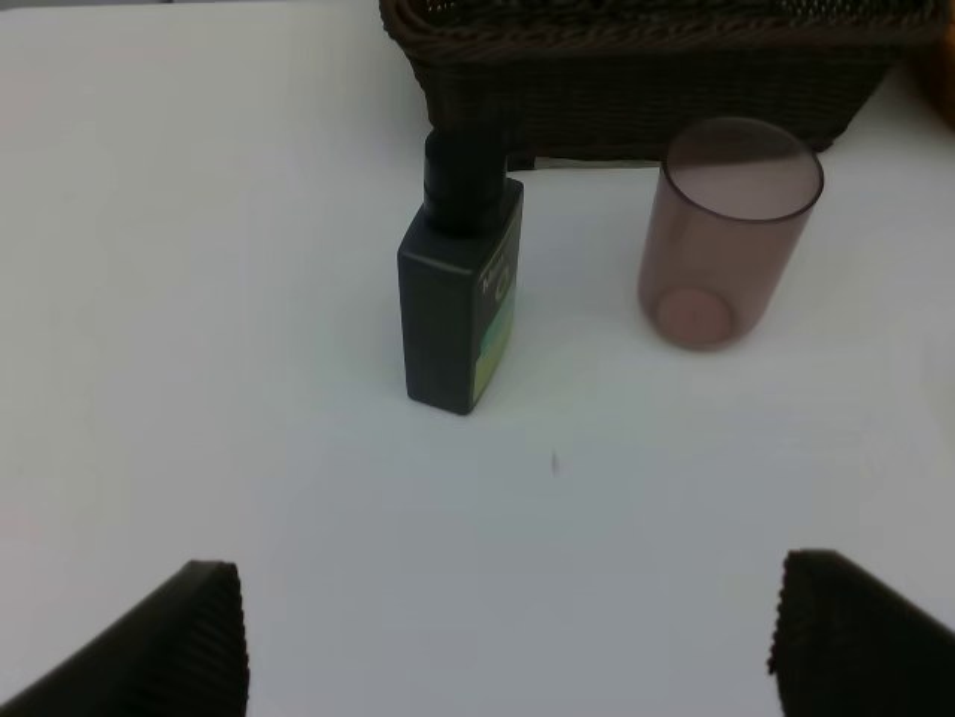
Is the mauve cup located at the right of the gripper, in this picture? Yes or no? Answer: Yes.
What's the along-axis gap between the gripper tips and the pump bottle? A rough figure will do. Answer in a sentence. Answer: The remaining forward travel before the fingers are even with the pump bottle is 23 centimetres.
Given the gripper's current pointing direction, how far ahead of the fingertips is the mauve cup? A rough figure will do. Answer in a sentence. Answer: The approach depth from the fingertips to the mauve cup is about 27 centimetres.
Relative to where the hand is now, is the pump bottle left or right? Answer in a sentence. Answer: For alignment with the pump bottle, the direction of travel is left.
